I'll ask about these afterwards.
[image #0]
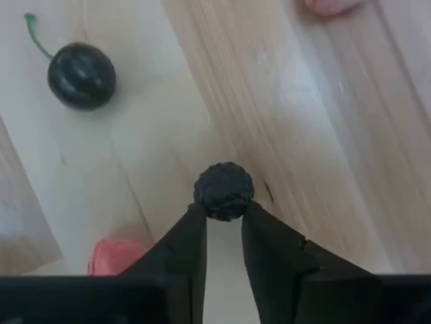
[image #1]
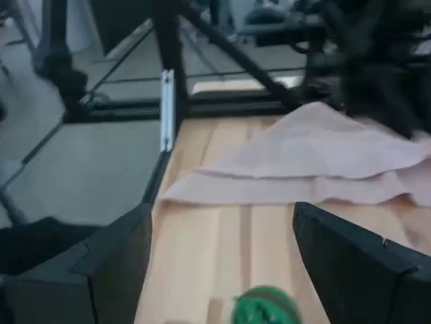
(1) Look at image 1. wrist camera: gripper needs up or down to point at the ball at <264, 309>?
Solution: It's down.
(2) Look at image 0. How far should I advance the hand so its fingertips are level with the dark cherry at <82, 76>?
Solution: Something like 17 mm.
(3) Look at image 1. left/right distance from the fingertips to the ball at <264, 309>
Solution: Best guess: 46 mm to the right.
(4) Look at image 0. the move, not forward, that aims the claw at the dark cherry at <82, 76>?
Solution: 52 mm to the left and 48 mm up should do it.
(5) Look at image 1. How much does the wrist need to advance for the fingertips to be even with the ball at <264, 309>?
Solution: That'd be 84 mm.
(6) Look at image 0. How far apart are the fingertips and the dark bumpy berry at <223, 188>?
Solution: 10 mm in a straight line.
